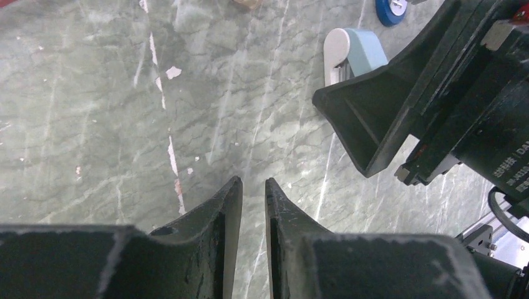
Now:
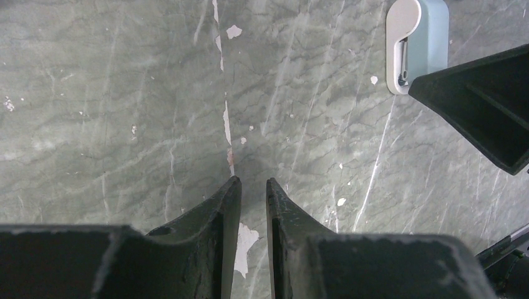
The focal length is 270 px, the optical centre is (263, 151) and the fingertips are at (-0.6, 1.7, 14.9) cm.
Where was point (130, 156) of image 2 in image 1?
[75, 195]
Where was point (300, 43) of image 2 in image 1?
[240, 77]
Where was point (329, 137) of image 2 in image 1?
[275, 160]
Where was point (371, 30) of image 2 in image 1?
[309, 60]
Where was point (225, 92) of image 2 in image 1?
[168, 128]
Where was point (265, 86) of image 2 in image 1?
[208, 119]
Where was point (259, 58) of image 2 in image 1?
[200, 94]
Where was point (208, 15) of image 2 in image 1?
[147, 59]
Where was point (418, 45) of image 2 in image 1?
[357, 69]
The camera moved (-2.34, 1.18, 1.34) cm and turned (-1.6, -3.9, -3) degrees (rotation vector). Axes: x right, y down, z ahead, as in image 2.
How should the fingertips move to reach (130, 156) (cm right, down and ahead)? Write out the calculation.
Same point in image 1: (75, 195)
Lens distortion: small
With the camera's turn undone = (75, 195) rotated by (1.6, 3.9, 3) degrees = (100, 177)
Disparity in x = 100 - 130 = -30 px
Pixels from centre = 100 - 263 = -163 px
Depth = (focal length * move right - pixels from centre * move ahead) / disparity = (270 * (-2.34) - (-163) * 1.34) / (-30) = (-631.8 - (-218.42)) / (-30) = -413.38 / (-30) = 13.8 cm
Right of the camera = (x - centre x) * depth / focal length = (130 - 263) * 13.8 / 270 = -6.8 cm
Down from the camera = (y - centre y) * depth / focal length = (156 - 151) * 13.8 / 270 = 0.3 cm
Offset = (right, down, depth) - fingertips = (-6.8, 0.3, 13.8) - (-0.6, 1.7, 14.9) = (-6.2, -1.4, -1.1) cm
If I closed now, would that point be between the fingertips? no
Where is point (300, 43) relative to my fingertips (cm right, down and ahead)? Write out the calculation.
Same point in image 1: (240, 77)
Lens distortion: small
With the camera's turn undone = (240, 77) rotated by (1.6, 3.9, 3) degrees = (262, 68)
Disparity in x = 262 - 300 = -38 px
Pixels from centre = 262 - 263 = -1 px
Depth = (focal length * move right - pixels from centre * move ahead) / disparity = (270 * (-2.34) - (-1) * 1.34) / (-38) = (-631.8 - (-1.34)) / (-38) = -630.46 / (-38) = 16.6 cm
Right of the camera = (x - centre x) * depth / focal length = (300 - 263) * 16.6 / 270 = 2.3 cm
Down from the camera = (y - centre y) * depth / focal length = (43 - 151) * 16.6 / 270 = -6.6 cm
Offset = (right, down, depth) - fingertips = (2.3, -6.6, 16.6) - (-0.6, 1.7, 14.9) = (2.9, -8.3, 1.7) cm
If I closed now, would that point be between the fingertips? no
